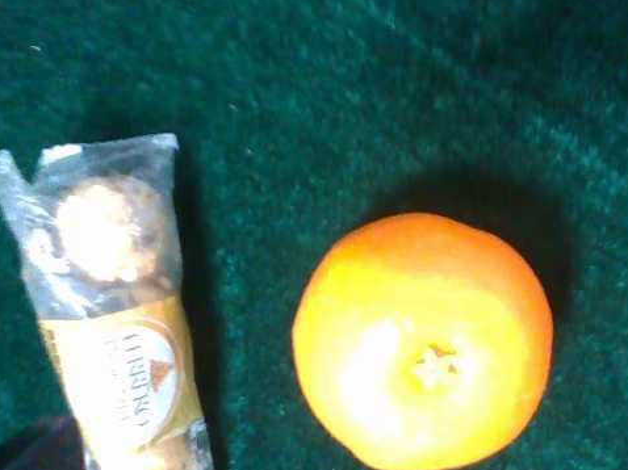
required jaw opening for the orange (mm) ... 71
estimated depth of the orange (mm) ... 203
